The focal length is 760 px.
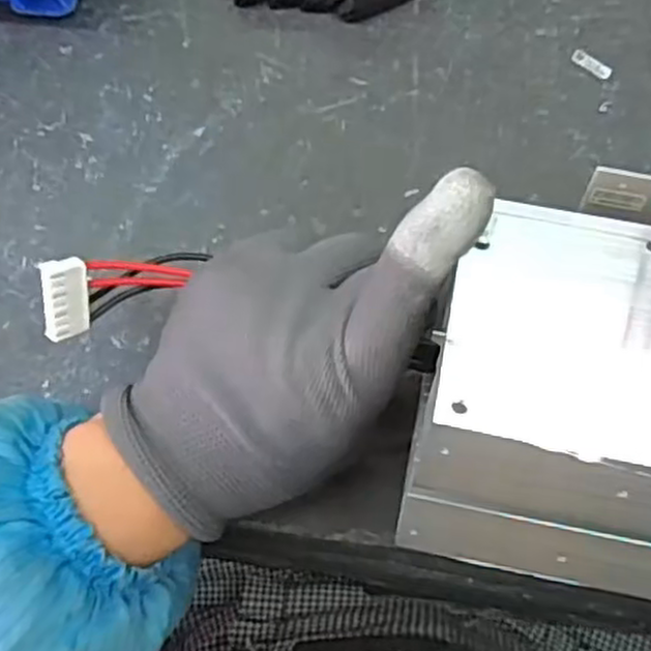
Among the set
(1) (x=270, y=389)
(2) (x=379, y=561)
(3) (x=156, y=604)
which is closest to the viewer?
(1) (x=270, y=389)

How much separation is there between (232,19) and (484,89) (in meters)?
0.120

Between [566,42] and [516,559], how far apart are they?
0.751ft

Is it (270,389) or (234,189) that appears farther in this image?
(234,189)

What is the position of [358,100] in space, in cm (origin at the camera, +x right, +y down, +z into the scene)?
(1.5, -10.1, 35.1)

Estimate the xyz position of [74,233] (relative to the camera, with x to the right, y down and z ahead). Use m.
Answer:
(-0.113, -0.041, 0.347)

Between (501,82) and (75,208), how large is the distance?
0.200 m

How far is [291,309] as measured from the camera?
0.813ft

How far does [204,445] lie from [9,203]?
0.560 ft

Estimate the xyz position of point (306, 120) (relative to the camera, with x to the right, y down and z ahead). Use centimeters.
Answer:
(-0.8, -9.2, 35.1)

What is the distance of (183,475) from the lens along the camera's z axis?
25.7 centimetres

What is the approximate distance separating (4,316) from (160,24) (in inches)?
5.97

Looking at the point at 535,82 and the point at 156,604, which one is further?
the point at 535,82

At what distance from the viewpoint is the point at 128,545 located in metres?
0.262

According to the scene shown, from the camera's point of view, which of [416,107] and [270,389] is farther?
[416,107]

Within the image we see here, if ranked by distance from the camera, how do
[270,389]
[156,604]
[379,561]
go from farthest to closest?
1. [379,561]
2. [156,604]
3. [270,389]

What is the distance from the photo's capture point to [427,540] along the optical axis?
26.4cm

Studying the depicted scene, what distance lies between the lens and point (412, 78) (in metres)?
0.350

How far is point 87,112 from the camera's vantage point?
357 millimetres

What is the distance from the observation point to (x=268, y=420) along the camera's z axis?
24.8cm

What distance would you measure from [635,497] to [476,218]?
0.089 metres

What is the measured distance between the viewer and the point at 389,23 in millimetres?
354

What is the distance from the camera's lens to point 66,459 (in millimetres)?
266
